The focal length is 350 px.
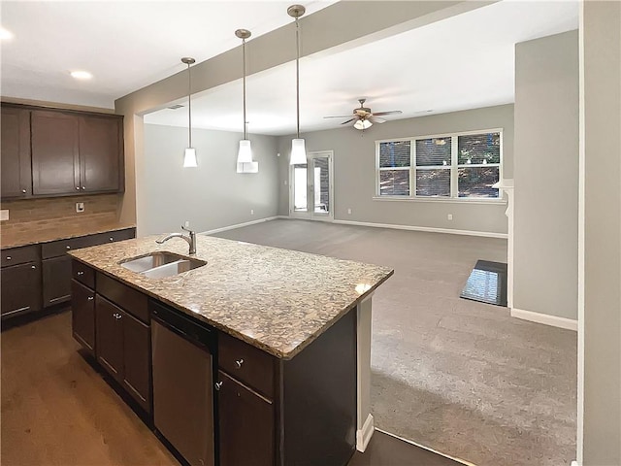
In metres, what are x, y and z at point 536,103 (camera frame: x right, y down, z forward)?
(2.08, -1.19, 3.20)

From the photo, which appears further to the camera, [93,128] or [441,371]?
[93,128]

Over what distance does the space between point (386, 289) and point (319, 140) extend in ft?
20.9

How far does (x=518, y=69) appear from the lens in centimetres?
330

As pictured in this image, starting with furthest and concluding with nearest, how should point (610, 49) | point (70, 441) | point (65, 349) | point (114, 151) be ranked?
point (114, 151) > point (65, 349) > point (70, 441) > point (610, 49)

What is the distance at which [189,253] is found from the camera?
261 centimetres

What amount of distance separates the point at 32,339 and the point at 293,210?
25.8 feet

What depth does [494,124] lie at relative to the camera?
707cm

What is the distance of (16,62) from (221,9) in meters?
2.16

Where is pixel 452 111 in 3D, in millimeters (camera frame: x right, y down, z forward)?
(3023, -2590, 7391)

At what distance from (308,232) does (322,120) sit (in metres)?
2.61

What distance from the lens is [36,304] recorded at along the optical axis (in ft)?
11.5

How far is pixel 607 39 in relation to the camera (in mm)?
1275

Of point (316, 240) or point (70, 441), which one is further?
point (316, 240)

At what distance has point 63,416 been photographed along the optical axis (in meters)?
2.12

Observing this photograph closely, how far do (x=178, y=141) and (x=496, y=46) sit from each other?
248 inches

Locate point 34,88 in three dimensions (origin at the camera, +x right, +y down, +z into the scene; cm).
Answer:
(-302, -158, 380)

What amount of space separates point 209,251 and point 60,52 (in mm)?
2109

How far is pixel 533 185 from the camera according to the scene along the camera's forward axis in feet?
10.7

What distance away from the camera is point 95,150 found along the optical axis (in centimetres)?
417

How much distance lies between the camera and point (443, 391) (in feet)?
7.50

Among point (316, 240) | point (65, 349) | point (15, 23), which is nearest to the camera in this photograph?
point (15, 23)
